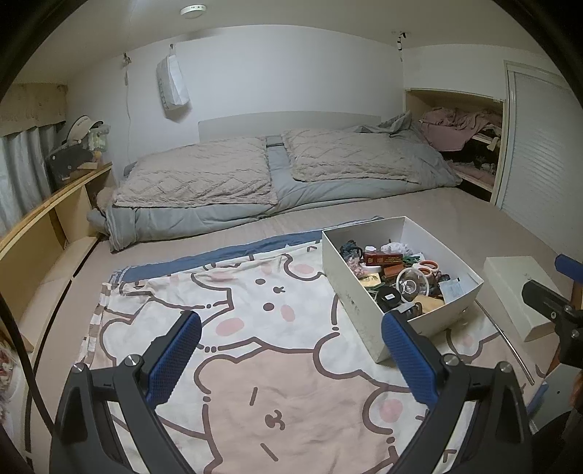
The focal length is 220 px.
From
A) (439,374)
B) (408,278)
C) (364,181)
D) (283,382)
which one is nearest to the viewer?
(439,374)

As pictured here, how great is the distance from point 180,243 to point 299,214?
479 millimetres

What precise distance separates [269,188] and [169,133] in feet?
2.205

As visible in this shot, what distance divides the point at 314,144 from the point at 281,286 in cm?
74.4

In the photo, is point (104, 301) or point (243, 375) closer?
point (243, 375)

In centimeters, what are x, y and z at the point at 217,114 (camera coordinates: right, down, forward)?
(-37.6, -71.4, 98.1)

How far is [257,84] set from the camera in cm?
94.9

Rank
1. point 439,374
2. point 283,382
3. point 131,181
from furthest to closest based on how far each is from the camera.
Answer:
1. point 131,181
2. point 283,382
3. point 439,374

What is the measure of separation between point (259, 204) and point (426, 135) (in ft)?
3.980

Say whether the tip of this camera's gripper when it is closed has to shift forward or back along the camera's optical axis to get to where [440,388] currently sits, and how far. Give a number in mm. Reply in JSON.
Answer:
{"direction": "back", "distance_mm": 76}

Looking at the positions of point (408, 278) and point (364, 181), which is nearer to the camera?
point (408, 278)

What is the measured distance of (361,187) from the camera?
94.4cm

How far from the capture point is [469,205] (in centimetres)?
85.8

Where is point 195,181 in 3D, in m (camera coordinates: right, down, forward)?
(-0.375, -0.274, 0.811)

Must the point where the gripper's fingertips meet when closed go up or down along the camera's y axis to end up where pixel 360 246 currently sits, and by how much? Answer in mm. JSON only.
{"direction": "up", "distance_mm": 44}

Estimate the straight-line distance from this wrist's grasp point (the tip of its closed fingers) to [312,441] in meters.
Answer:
0.267

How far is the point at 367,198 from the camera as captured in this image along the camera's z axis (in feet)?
3.143

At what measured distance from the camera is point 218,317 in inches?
18.17

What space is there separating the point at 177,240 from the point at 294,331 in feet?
1.913

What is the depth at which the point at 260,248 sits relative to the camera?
2.126ft

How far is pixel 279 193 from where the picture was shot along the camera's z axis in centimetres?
89.0

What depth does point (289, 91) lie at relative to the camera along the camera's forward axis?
39.94 inches

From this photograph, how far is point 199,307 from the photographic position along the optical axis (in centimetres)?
48.5

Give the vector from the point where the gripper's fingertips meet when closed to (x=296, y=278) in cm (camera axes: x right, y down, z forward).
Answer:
(1.8, 3.5, 42.1)

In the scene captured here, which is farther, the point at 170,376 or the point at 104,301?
the point at 104,301

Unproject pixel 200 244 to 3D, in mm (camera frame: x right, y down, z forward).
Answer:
(-310, -19, 743)

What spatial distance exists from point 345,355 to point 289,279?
239 mm
